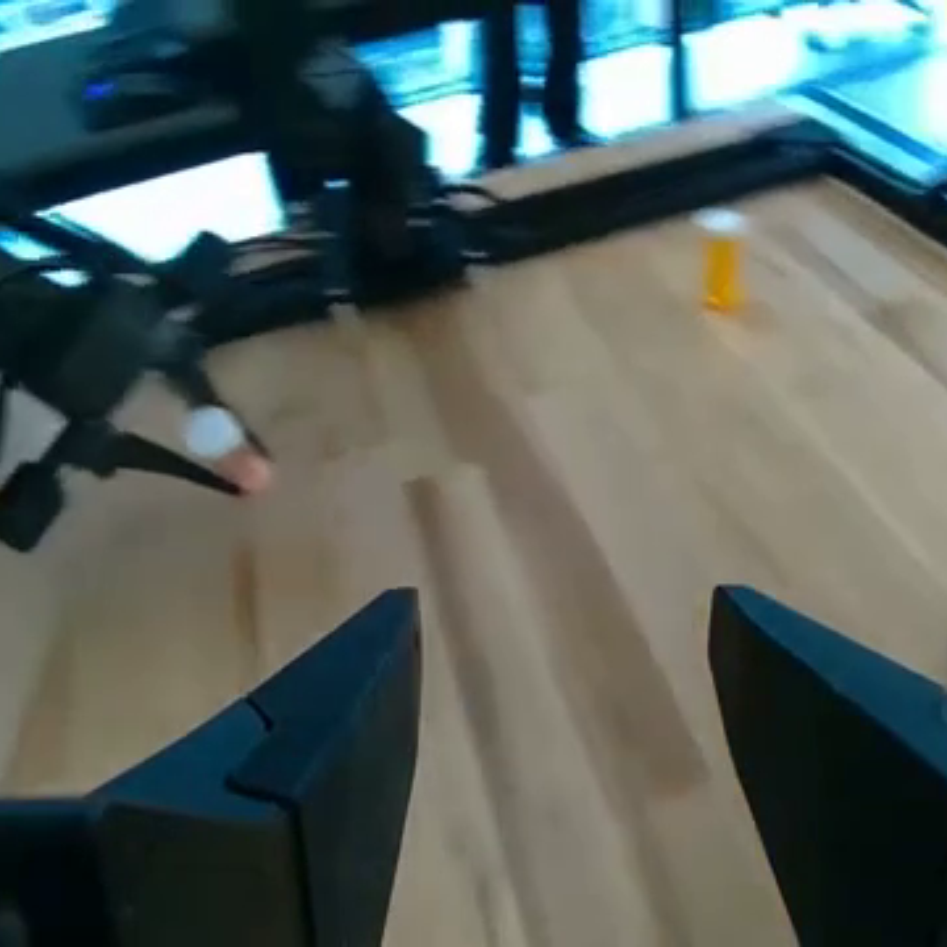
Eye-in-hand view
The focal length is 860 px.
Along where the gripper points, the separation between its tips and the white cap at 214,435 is 32 centimeters.
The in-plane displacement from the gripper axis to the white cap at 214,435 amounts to 16 centimeters to the left and 8 centimeters down.
